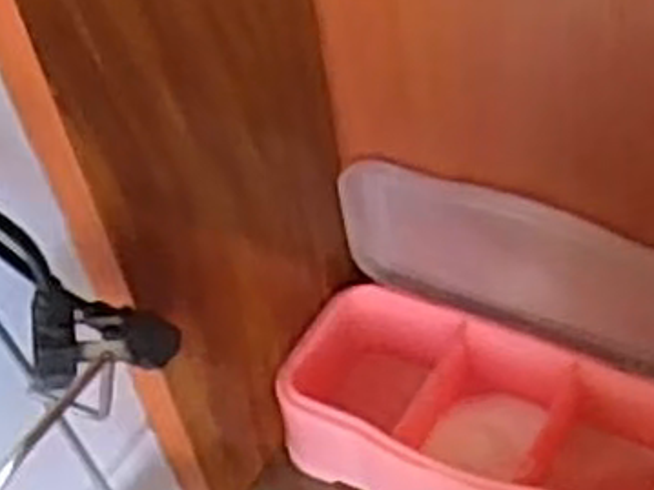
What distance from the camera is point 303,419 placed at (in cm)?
68.9

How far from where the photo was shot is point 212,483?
66.9 centimetres

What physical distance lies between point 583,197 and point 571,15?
10.9 cm

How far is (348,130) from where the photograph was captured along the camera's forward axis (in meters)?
0.665

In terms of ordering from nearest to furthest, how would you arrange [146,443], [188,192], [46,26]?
[46,26] < [188,192] < [146,443]

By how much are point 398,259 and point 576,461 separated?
153 mm

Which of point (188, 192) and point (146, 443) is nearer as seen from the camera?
point (188, 192)

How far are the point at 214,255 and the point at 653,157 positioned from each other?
0.702 feet

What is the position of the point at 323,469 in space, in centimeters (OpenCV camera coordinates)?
(-0.1, 12.7, 70.5)

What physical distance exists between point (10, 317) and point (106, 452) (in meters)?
0.147

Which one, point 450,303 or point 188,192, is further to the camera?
point 450,303

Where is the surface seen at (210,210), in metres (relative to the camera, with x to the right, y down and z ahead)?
(-0.051, -0.015, 0.593)

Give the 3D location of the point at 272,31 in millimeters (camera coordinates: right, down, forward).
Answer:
(-22, -97, 586)

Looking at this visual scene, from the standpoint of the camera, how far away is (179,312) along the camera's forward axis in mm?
594

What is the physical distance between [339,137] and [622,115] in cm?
17.0

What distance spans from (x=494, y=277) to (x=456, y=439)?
0.329 ft

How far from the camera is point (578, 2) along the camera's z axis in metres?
0.530

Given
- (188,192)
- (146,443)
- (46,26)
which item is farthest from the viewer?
(146,443)

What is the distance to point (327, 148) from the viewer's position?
67.0 cm

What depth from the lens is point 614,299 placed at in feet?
2.095

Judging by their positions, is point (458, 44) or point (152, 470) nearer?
point (458, 44)

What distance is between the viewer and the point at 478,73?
0.598 meters

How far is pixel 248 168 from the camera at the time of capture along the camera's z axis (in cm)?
61.0
